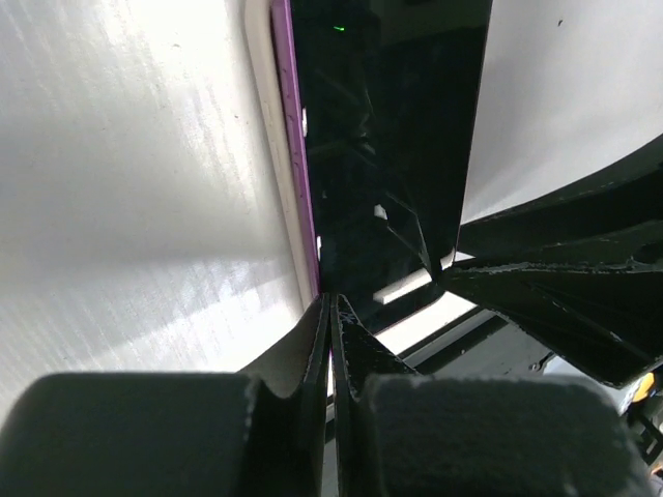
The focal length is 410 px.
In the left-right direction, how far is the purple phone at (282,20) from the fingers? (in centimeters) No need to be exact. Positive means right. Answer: -1
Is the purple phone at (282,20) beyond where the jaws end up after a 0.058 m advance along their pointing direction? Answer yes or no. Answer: No.
